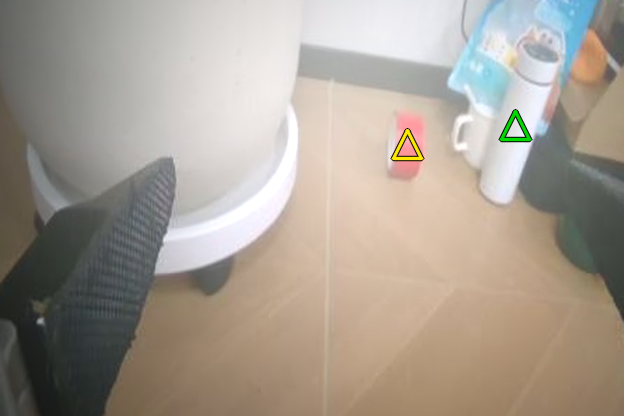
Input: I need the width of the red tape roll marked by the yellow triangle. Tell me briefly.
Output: The width of the red tape roll marked by the yellow triangle is 6.2 cm.
